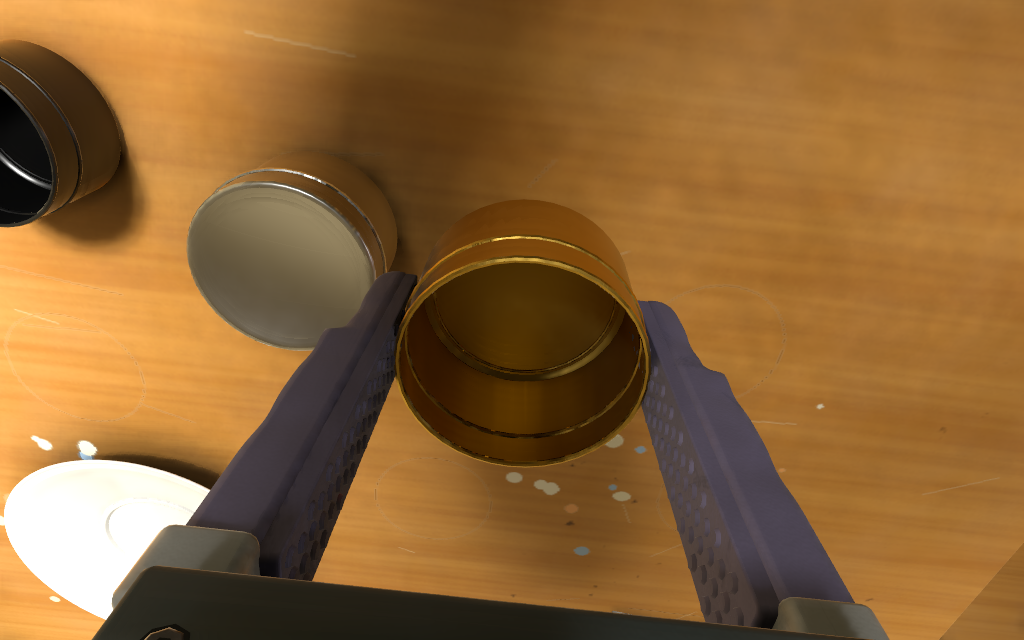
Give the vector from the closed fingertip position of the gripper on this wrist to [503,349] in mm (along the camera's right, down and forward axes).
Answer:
(-6, 11, 16)

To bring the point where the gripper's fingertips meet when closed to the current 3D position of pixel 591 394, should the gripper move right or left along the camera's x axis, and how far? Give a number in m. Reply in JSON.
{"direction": "right", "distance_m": 0.020}

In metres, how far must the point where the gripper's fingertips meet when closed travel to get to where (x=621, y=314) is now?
0.031

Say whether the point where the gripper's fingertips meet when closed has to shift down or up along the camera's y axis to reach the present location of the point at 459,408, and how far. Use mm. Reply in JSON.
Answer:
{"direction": "down", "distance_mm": 28}

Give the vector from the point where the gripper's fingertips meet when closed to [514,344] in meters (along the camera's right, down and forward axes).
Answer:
(-0.003, 0.010, 0.015)

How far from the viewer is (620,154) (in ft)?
0.695

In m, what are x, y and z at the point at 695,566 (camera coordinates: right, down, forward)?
(0.031, 0.042, 0.098)

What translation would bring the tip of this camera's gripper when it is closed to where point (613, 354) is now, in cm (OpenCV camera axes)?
(2.7, 1.2, 0.5)

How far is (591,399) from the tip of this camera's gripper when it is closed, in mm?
32

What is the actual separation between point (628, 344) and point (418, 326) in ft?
0.198

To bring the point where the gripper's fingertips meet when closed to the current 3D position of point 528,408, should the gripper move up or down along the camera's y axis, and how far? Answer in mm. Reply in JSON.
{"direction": "down", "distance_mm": 29}

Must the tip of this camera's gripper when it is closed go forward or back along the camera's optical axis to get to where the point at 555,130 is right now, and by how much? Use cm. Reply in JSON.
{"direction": "forward", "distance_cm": 4.0}

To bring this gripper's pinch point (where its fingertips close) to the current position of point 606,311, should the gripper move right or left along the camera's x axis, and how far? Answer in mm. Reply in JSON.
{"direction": "right", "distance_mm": 25}

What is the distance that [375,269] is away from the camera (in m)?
0.195

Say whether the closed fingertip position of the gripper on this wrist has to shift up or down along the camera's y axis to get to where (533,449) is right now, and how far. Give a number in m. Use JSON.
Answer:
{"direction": "down", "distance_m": 0.038}

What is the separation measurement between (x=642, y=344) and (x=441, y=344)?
70 millimetres

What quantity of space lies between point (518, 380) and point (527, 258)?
7.2 centimetres

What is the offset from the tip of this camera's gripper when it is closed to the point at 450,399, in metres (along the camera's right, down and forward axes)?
(-0.021, 0.025, -0.001)

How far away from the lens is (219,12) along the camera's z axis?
0.193 m

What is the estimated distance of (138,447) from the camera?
11.80 inches
